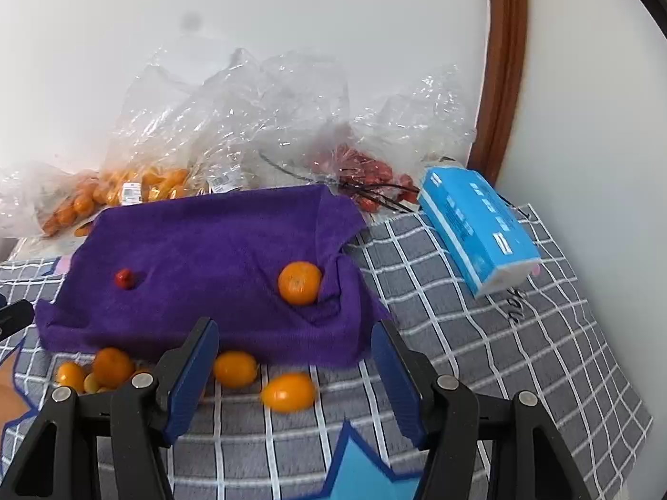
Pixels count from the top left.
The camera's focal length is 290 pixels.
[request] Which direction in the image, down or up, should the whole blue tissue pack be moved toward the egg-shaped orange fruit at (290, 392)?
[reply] down
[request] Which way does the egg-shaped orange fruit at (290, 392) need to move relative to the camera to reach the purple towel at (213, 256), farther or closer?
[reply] farther
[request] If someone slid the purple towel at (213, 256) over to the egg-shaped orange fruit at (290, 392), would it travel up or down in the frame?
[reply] down
